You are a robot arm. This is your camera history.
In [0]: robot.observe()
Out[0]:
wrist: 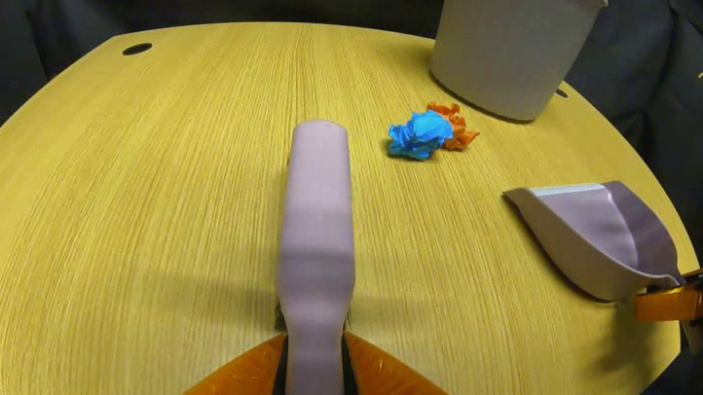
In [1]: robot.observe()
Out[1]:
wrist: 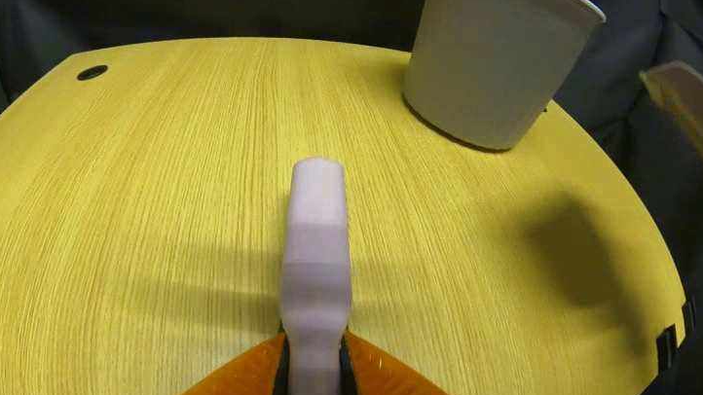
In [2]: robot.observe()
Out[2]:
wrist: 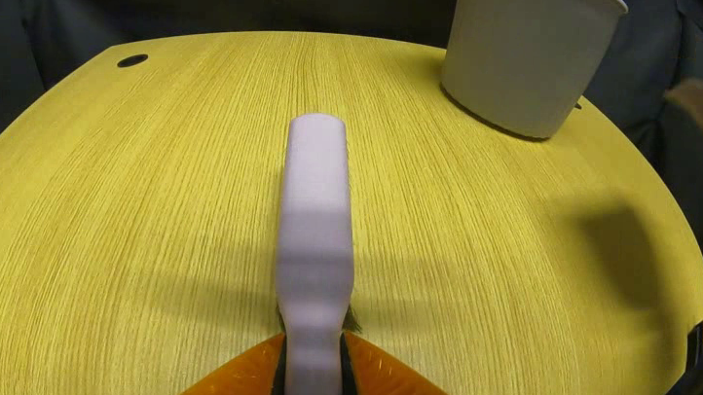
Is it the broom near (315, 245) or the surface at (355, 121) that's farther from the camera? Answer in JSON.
{"estimate": "surface at (355, 121)"}
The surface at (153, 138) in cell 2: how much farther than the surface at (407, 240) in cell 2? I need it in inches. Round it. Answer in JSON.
{"estimate_in": 1}
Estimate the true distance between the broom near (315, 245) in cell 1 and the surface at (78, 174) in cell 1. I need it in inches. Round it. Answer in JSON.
{"estimate_in": 9}
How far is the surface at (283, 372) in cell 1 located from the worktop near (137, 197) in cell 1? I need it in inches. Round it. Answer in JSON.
{"estimate_in": 7}
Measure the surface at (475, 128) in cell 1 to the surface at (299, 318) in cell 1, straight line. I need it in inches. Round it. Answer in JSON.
{"estimate_in": 12}
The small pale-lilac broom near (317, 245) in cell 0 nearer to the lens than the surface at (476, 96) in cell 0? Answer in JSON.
{"estimate": true}
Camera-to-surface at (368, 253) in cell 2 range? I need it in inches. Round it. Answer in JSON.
{"estimate_in": 7}
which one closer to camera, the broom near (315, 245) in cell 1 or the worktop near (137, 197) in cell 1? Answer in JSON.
{"estimate": "broom"}
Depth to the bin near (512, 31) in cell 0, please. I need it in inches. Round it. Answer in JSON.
{"estimate_in": 10}
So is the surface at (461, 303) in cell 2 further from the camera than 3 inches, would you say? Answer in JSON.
{"estimate": true}
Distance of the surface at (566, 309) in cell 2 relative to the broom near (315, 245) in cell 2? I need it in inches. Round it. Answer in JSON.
{"estimate_in": 8}
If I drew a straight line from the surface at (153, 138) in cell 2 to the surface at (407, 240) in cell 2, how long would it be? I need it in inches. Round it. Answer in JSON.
{"estimate_in": 9}
